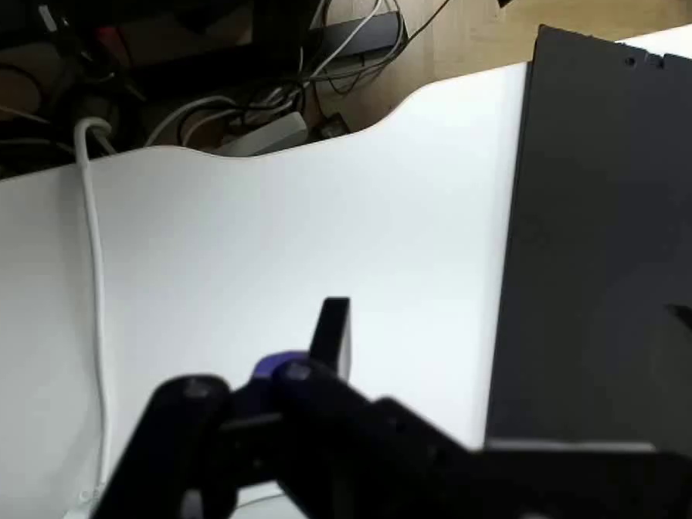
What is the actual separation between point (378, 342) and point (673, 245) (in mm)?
355

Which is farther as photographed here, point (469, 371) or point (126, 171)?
point (469, 371)

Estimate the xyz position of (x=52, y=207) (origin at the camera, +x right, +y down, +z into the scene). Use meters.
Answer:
(-0.250, -0.045, 0.513)

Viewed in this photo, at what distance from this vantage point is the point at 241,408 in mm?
114

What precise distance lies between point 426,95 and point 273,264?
22.6 cm

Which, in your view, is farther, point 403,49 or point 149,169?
point 403,49

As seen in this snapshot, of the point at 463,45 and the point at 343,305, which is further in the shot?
the point at 463,45

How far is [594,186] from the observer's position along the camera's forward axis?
58.9 cm

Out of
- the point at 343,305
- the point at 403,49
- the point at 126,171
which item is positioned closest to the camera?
the point at 343,305

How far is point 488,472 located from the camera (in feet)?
0.255

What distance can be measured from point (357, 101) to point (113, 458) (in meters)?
1.007

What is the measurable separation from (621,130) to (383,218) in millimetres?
279

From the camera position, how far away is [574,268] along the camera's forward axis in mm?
595

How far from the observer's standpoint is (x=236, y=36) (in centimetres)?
128.2

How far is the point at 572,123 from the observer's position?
22.77 inches

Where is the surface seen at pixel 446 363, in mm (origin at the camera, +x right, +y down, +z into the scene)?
(106, 110, 593)

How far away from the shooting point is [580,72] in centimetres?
57.4

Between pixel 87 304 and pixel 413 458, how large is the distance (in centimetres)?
50.2

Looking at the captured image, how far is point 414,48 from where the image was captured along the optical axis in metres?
1.359

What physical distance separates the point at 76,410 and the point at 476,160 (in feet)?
1.464

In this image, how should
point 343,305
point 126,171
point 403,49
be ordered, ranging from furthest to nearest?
point 403,49 → point 126,171 → point 343,305

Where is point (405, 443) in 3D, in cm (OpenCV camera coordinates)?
(0.9, 2.8, 8.7)

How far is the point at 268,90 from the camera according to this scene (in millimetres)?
1261
